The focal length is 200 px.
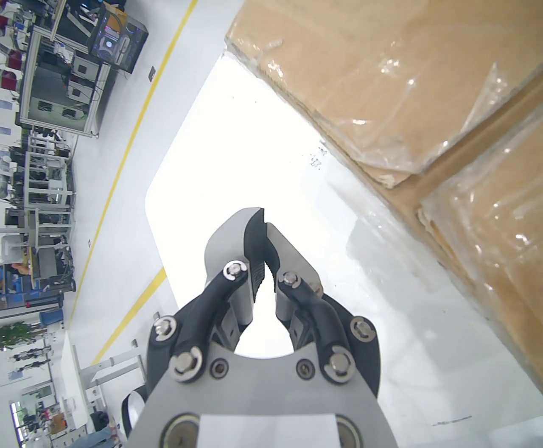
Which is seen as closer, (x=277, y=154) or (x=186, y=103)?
(x=277, y=154)

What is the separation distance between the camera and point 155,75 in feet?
5.660

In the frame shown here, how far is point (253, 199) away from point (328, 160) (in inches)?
4.69

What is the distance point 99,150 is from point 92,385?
2696 mm

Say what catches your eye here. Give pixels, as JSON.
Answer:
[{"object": "box", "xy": [381, 64]}]

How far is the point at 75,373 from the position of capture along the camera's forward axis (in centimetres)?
110.9

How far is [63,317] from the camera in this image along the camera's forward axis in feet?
13.318

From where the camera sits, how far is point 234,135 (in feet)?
1.059

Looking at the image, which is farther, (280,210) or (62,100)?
(62,100)

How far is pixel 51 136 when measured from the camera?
11.814ft

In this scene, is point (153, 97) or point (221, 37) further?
point (153, 97)

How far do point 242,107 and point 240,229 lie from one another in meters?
0.281

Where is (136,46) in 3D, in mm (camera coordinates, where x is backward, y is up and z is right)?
(-1876, 1793, -1283)

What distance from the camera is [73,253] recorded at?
11.631ft

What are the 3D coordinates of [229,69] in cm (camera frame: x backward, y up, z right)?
(-32.7, 26.0, -5.8)

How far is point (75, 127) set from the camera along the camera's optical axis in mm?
2528

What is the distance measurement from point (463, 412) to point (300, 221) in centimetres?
24.5

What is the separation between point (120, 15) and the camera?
1.675m
